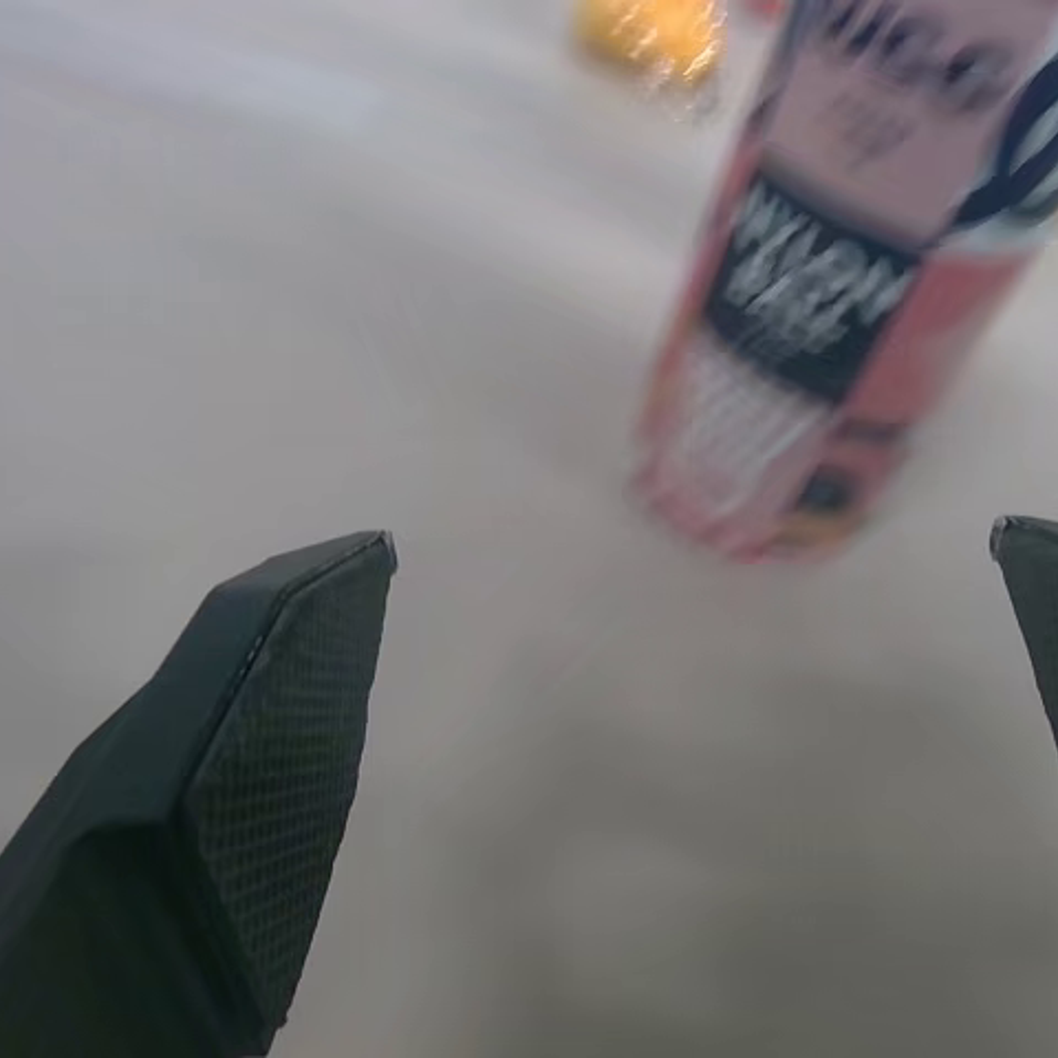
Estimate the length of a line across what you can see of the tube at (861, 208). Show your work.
Real span ≈ 6.2 cm
Edges: (740, 126), (999, 302)
Span in the image = √((999 - 740)² + (302 - 126)²) = 313 px
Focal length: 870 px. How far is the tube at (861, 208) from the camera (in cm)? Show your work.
Distance = focal length · real span / span in the image = 870 · 6.2 / 313 = 17.2 cm
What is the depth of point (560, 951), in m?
0.096
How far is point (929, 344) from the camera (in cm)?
17.3
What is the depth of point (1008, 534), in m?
0.103
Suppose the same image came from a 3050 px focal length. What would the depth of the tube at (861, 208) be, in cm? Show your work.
Distance = focal length · real span / span in the image = 3050 · 6.2 / 313 = 60.4 cm
